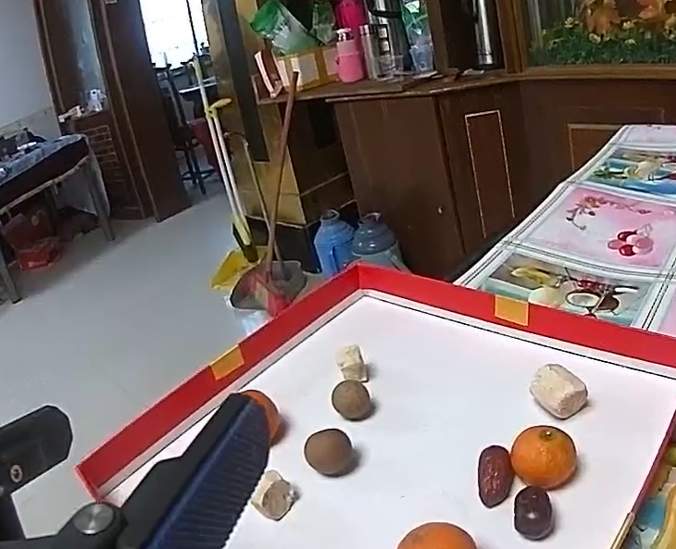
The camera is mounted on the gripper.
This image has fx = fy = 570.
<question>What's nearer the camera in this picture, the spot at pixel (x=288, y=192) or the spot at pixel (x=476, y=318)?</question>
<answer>Looks like the spot at pixel (x=476, y=318).</answer>
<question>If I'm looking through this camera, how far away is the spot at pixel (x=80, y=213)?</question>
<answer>Roughly 4.05 m from the viewpoint.</answer>
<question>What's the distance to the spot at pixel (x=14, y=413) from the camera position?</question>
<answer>Depth: 2.02 m.</answer>
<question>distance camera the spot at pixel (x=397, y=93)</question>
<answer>Somewhere near 1.61 m.</answer>
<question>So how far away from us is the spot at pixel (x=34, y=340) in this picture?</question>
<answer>About 2.58 m.</answer>
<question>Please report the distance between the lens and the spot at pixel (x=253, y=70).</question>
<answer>Maybe 2.15 m.</answer>
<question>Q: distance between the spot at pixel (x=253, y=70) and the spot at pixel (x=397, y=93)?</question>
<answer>It's about 0.80 m.</answer>
